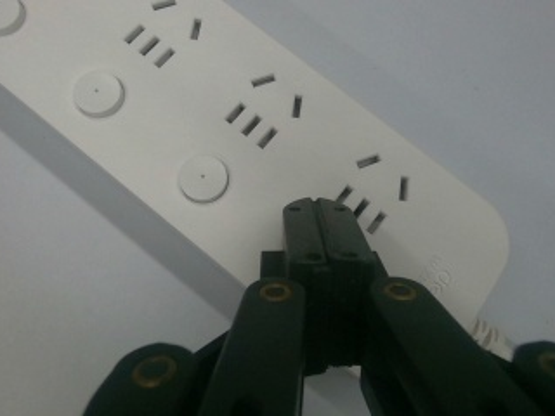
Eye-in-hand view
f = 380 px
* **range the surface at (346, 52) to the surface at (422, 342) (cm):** 13.3
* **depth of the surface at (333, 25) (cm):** 16.2
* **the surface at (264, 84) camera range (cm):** 11.9
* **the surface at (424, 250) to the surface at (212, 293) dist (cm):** 7.3
